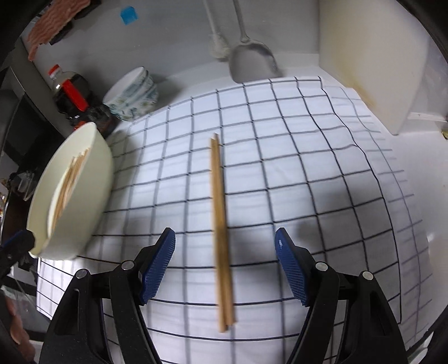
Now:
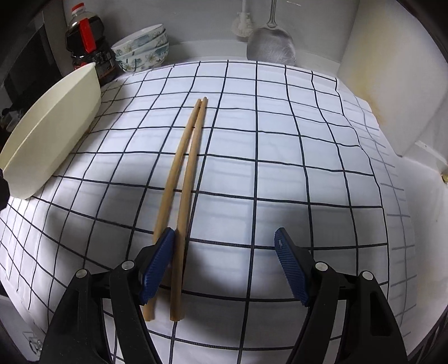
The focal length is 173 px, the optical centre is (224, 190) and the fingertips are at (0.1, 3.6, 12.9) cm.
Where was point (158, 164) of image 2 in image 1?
[189, 212]
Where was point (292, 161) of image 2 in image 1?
[297, 180]
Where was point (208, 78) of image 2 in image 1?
[204, 114]
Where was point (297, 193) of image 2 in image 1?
[306, 208]
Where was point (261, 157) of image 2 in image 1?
[271, 185]
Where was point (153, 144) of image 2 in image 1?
[180, 194]
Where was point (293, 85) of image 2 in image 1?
[282, 99]
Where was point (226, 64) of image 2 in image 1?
[216, 95]
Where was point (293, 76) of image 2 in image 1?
[280, 88]
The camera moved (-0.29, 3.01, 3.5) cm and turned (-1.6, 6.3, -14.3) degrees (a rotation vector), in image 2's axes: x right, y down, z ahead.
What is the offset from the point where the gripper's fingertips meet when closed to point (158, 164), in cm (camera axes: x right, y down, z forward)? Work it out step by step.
Match in image 1: (189, 212)
Lens distortion: small
Corrected for the turn = (189, 212) rotated by (1.6, -6.3, 14.3) degrees = (165, 196)
Shift in y = 196 - 164 = 32 px
Pixels from centre = 196 - 190 = 6 px
Depth = (focal length · move down - pixels from centre · move ahead) / shift = (173 · 3.01 - 6 · 3.5) / 32 = (520.73 - 21) / 32 = 499.73 / 32 = 15.6 cm
Right of the camera ≈ -6.4 cm
Down from the camera ≈ -2.5 cm
Offset = (right, down, depth) - fingertips = (-6.4, -2.5, 15.6) - (0.1, 3.6, 12.9) = (-6.5, -6.1, 2.7) cm
If I closed now, would that point be between the fingertips? no
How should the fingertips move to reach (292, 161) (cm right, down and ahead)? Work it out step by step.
Match in image 1: (297, 180)
Lens distortion: too large to triangulate
Depth by eye ≈ 15.5 cm
Right of the camera ≈ 6.5 cm
Down from the camera ≈ -2.9 cm
Offset = (right, down, depth) - fingertips = (6.5, -2.9, 15.5) - (0.1, 3.6, 12.9) = (6.4, -6.5, 2.6) cm
If I closed now, would that point be between the fingertips? no
